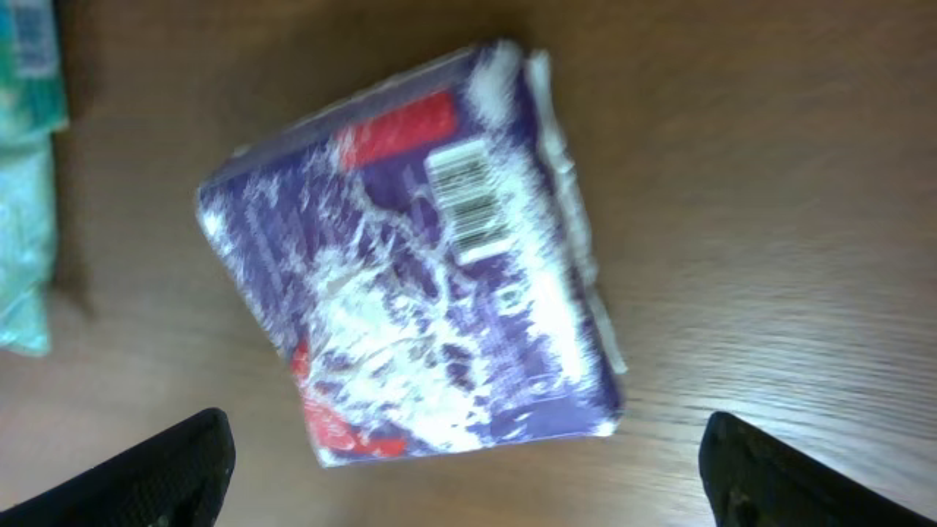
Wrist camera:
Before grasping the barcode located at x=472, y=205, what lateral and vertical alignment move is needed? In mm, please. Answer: 2 millimeters right and 30 millimeters up
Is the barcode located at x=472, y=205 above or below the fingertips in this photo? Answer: above
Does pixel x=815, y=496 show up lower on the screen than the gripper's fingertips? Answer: yes
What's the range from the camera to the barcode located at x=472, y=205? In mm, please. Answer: 135 millimeters
